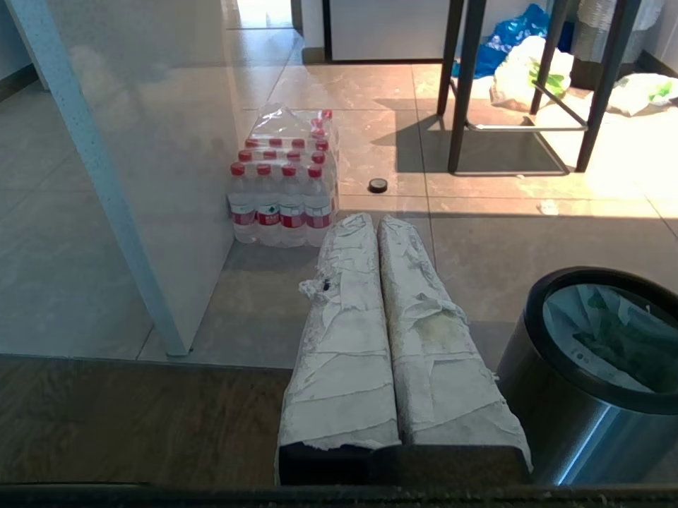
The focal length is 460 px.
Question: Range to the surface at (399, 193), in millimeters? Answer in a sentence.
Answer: From where the picture was taken, the surface at (399, 193) is about 1380 mm away.

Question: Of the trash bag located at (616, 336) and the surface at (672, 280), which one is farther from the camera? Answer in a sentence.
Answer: Of the surface at (672, 280) and the trash bag located at (616, 336), the more distant from the viewpoint is the surface at (672, 280).

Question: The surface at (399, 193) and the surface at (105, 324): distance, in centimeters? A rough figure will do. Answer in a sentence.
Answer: Taking depth into account, the surface at (399, 193) and the surface at (105, 324) are 86 cm apart.

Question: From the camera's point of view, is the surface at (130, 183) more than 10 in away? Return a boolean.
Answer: True

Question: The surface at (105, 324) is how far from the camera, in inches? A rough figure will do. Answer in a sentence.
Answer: From the viewpoint of this photo, the surface at (105, 324) is 40 in away.

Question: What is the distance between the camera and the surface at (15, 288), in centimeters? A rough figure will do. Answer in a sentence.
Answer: Relative to the camera, the surface at (15, 288) sits at a depth of 111 cm.

